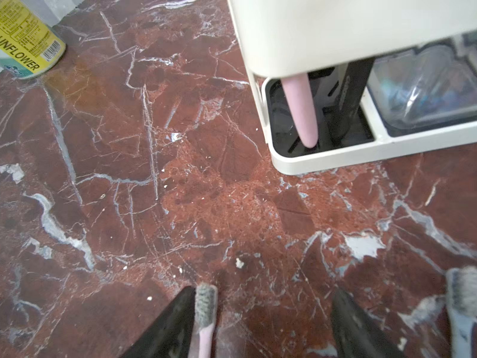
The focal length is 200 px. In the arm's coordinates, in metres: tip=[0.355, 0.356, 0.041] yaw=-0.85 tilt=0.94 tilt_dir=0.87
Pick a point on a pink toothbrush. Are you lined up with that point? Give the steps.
Pink toothbrush: pixel (294, 83)
Where the gripper would land, going straight down: (272, 293)
Error right in the picture ≈ 0.023 m
Error up in the picture ≈ 0.077 m
Picture right, in the arm's axes = (cos(yaw), sin(yaw)) = (cos(-0.85), sin(-0.85)) = (0.660, -0.751)
Picture up, in the arm's axes = (-sin(yaw), cos(yaw)) = (0.751, 0.660)
Move = error right × picture right + error up × picture up = 0.023 × (0.660, -0.751) + 0.077 × (0.751, 0.660) = (0.073, 0.034) m
Target = tip + move = (0.355, 0.356) + (0.073, 0.034) = (0.428, 0.390) m
Length of the move = √(0.073² + 0.034²) = 0.081 m
Lined up (within 0.02 m)? 0.081 ≥ 0.02, so no
